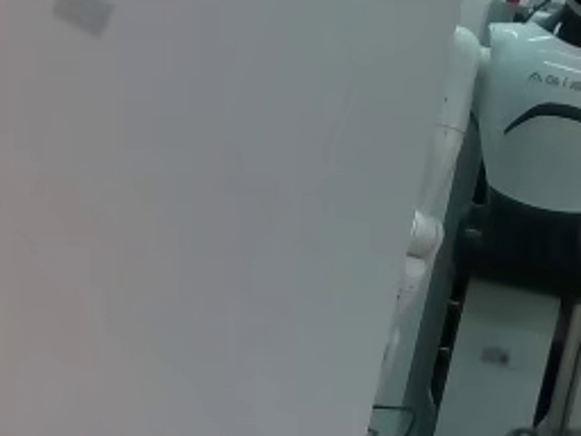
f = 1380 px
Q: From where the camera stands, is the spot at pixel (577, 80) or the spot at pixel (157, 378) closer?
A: the spot at pixel (157, 378)
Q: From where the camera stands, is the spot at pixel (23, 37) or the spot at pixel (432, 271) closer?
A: the spot at pixel (23, 37)
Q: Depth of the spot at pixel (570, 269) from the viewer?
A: about 2.25 m
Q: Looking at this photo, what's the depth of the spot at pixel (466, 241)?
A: about 2.31 m
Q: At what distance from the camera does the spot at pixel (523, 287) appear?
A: about 2.31 m
